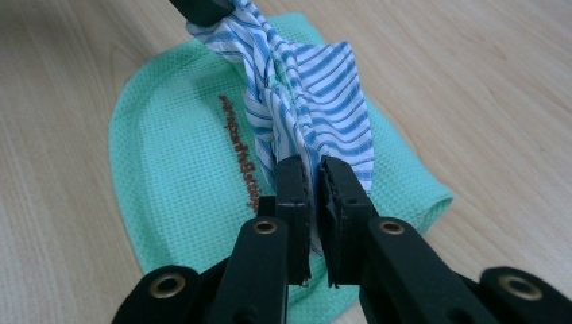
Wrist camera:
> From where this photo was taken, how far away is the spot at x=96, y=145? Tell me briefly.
Looks like 152 millimetres.
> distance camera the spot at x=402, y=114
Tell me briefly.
201 millimetres from the camera.
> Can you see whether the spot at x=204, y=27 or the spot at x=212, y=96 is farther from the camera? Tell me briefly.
I think the spot at x=212, y=96.
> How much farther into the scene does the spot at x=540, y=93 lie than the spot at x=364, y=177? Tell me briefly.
Around 119 millimetres, I think.
